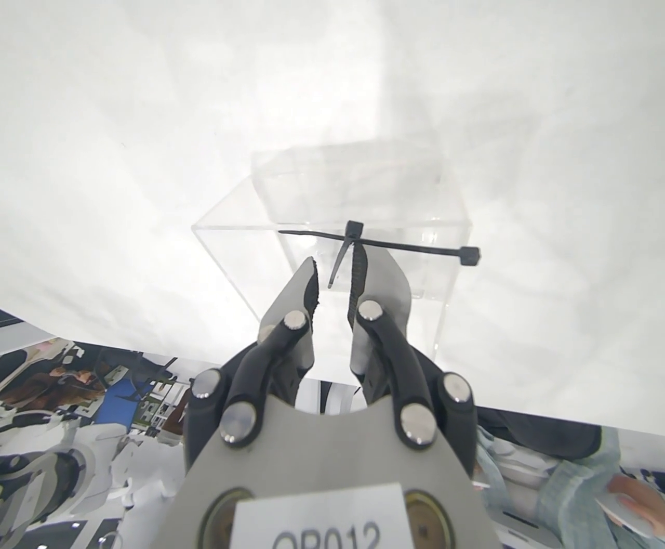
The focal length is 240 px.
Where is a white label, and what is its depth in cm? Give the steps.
Position in the image: (368, 517)
Edges: (235, 516), (406, 516)
Size in the image = 406 − 235 = 171 px
True size ≈ 3.2 cm
Distance = focal length × true size ÷ size in the image = 240 × 3.2 ÷ 171 = 4.5 cm
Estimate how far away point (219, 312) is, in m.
0.230
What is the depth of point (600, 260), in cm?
10.7
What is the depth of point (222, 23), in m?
0.075
